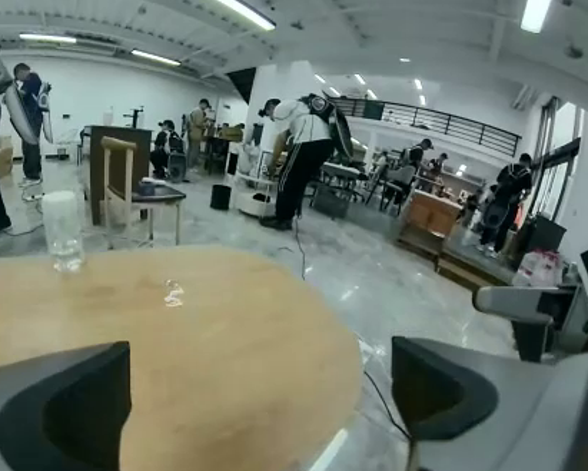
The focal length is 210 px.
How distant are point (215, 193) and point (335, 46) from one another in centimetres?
318.2

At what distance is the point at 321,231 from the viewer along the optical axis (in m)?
2.561

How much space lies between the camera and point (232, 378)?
0.242 meters

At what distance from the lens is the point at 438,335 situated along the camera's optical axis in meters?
1.192

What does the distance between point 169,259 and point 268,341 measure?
299 mm

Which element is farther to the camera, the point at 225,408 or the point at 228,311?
the point at 228,311

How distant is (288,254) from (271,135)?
3.053m

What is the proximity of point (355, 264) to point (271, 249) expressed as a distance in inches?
29.95

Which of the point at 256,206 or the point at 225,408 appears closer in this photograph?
the point at 225,408

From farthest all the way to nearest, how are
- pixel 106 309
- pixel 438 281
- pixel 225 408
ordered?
pixel 438 281, pixel 106 309, pixel 225 408

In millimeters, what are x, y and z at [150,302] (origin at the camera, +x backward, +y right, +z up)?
(-312, -242, -117)

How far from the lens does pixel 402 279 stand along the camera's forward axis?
1.838 m

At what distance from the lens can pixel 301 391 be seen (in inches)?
9.96

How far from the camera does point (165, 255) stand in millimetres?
456

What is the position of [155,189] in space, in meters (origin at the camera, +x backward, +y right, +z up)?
(-1.049, -0.771, 0.263)

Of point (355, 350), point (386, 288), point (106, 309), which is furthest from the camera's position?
point (386, 288)

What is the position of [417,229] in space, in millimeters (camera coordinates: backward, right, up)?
(-2780, 1671, 80)

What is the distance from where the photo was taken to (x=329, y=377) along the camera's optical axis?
285 millimetres

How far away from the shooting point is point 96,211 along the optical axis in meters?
1.242

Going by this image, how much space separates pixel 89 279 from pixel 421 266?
107.46 inches

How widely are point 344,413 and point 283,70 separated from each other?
470.8cm

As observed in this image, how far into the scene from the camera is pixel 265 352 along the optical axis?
0.298 m

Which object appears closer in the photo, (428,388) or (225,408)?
(428,388)
